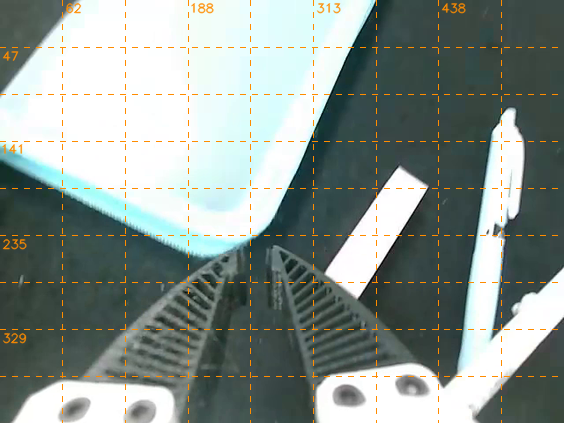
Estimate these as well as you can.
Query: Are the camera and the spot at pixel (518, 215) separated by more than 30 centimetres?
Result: No
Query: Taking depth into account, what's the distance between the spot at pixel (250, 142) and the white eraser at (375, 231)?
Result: Around 7.5 centimetres
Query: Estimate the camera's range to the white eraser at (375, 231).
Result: Around 18.4 centimetres
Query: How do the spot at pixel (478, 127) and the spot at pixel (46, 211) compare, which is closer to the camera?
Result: The spot at pixel (46, 211)
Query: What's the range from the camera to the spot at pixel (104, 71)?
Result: Around 20.9 centimetres
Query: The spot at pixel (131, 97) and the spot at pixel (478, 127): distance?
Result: Around 18.4 centimetres
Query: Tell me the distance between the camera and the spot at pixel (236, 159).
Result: Around 19.7 centimetres
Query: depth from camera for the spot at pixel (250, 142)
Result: Around 20.1 centimetres
